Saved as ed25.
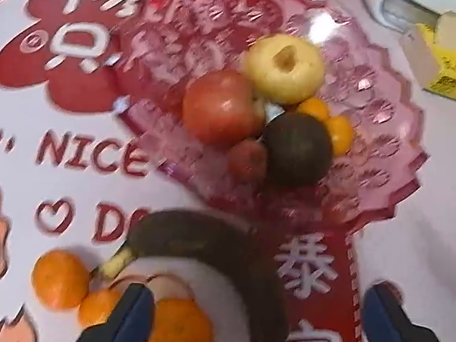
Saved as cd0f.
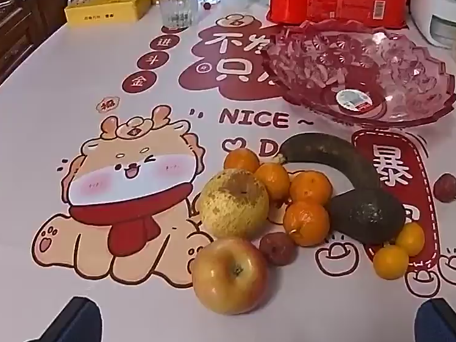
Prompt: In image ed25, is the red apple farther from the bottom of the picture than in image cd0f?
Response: yes

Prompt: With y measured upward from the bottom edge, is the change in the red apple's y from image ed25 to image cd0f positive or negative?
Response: negative

